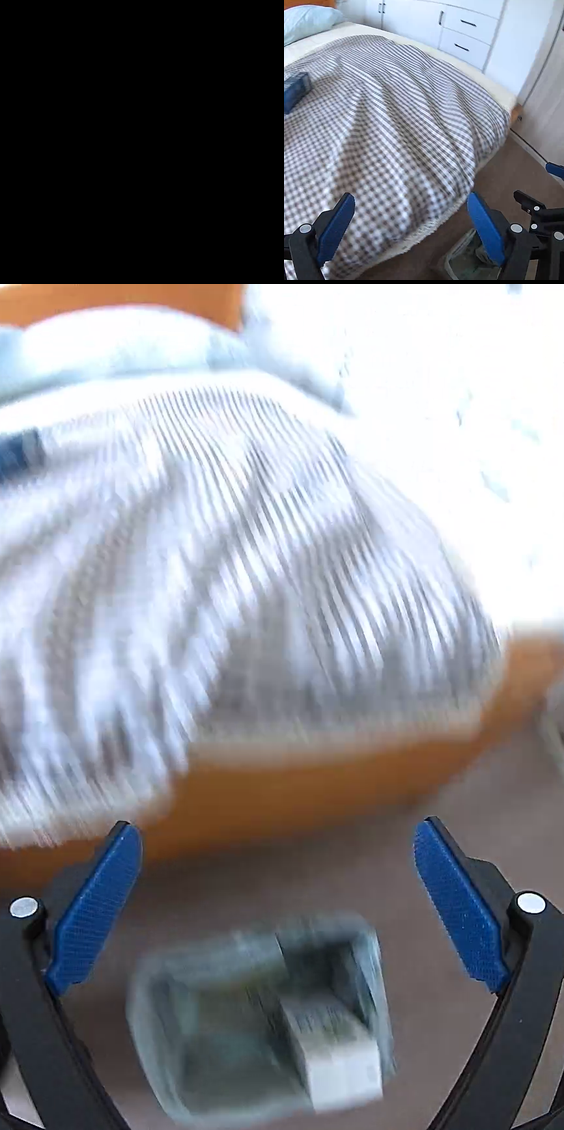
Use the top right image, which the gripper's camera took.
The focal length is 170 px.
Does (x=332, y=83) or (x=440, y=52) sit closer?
(x=332, y=83)

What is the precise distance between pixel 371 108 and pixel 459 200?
287 millimetres

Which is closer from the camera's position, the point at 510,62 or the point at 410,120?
the point at 410,120

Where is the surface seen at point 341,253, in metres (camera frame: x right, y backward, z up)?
(-0.111, -0.171, -0.156)

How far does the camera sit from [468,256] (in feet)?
1.84

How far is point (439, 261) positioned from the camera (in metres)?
0.45

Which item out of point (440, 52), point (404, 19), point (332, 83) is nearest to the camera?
point (332, 83)

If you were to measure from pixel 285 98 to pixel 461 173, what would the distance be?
448 millimetres

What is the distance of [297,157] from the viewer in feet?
0.83

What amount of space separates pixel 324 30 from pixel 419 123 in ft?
4.04

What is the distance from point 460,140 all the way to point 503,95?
0.36 m

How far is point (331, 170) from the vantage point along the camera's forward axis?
0.23 meters

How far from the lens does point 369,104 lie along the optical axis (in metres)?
0.39

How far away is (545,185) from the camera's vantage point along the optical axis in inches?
36.59

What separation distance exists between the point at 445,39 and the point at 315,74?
106.4 centimetres

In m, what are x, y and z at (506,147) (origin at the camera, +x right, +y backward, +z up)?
(0.592, -1.098, -0.049)

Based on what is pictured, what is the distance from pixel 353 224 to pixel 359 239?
24 millimetres

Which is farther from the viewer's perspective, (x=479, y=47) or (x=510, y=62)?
(x=479, y=47)

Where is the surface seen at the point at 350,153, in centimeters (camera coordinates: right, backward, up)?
(-12.8, -27.4, -2.3)

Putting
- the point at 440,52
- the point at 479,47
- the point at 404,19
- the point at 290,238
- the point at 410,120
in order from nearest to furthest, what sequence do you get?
the point at 290,238 < the point at 410,120 < the point at 440,52 < the point at 479,47 < the point at 404,19

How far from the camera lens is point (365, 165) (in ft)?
0.90

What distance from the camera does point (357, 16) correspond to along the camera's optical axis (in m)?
1.60

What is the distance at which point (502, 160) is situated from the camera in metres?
1.01
